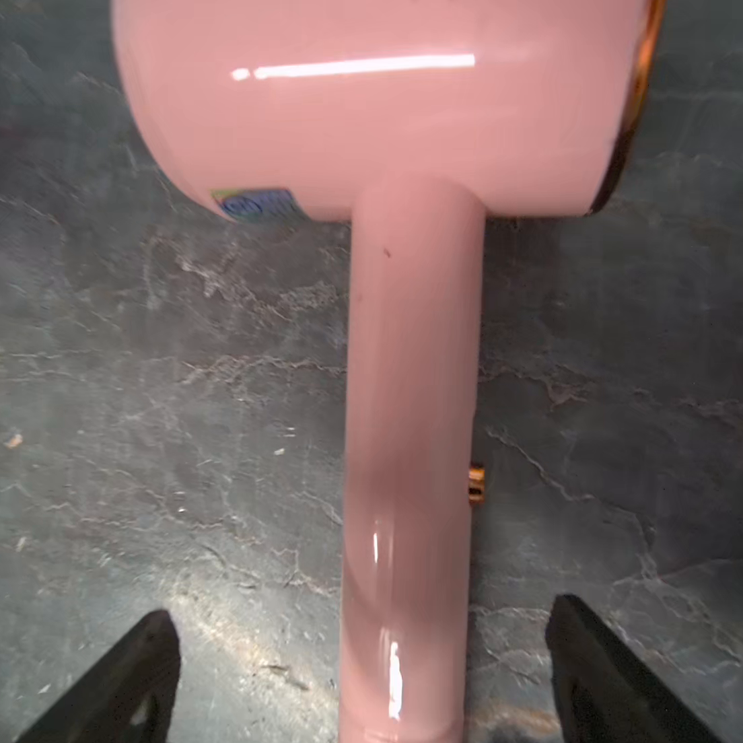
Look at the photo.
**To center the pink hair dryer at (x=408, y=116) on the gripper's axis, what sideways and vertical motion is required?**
0.9 cm to the right; 9.3 cm up

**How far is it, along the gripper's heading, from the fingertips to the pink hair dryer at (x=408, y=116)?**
3.8 cm

